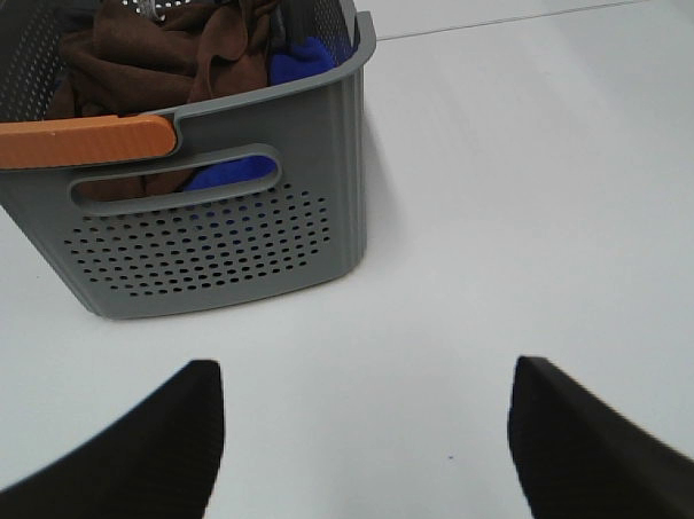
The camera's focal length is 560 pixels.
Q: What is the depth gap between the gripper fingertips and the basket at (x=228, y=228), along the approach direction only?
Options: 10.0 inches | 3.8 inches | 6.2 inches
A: 10.0 inches
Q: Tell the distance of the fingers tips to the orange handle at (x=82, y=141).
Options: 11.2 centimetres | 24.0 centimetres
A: 24.0 centimetres
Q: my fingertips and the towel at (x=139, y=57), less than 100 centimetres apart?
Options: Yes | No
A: Yes
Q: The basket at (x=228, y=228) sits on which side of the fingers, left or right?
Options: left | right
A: left
